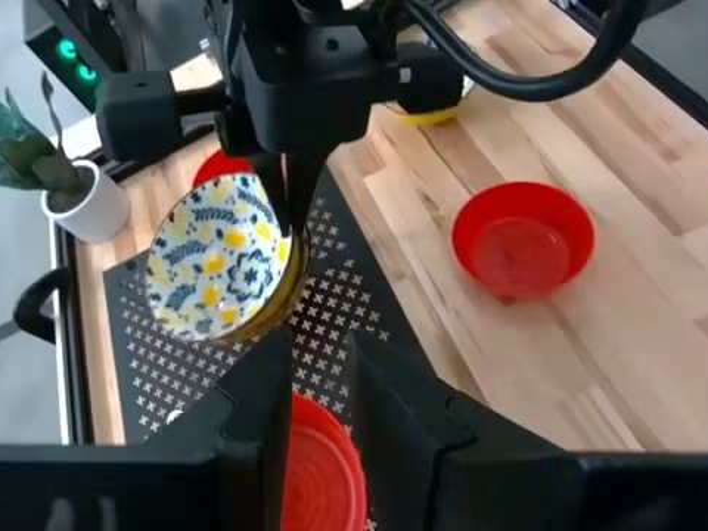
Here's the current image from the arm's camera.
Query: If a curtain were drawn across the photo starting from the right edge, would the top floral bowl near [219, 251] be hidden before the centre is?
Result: No.
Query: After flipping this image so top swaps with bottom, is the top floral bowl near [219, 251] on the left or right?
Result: Left.
